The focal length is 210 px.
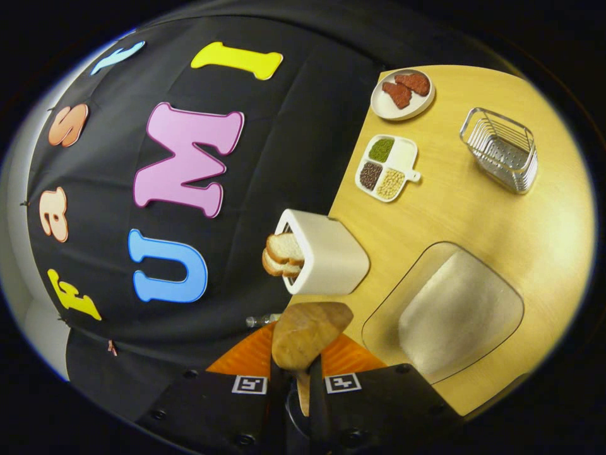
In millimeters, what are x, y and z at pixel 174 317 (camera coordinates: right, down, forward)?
(-555, 443, 663)

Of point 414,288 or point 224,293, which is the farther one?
point 224,293

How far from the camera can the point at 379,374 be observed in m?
0.059

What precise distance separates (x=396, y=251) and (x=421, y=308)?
14.4cm

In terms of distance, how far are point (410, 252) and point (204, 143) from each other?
60.9 centimetres

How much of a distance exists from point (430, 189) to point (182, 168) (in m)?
0.623

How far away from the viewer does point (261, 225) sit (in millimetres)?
649

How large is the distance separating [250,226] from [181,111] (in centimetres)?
48.3

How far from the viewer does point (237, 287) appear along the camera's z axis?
0.705 meters

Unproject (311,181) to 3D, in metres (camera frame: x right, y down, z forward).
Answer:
(0.029, -0.175, 0.655)

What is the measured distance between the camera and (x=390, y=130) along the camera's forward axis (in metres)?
0.424

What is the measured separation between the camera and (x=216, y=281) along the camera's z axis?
2.178 ft

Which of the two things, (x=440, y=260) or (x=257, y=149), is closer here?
(x=440, y=260)

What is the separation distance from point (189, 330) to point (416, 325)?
917 mm

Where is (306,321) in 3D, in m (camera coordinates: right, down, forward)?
(0.002, 0.055, 0.094)

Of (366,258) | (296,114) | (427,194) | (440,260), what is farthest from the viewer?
(296,114)

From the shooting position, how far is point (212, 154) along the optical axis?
509mm

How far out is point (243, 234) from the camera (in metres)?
0.637

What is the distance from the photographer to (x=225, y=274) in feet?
2.189

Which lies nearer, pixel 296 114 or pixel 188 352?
pixel 296 114

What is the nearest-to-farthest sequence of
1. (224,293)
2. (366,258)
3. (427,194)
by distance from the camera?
(427,194) < (366,258) < (224,293)

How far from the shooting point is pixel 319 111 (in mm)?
571

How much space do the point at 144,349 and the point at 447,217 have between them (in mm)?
1453
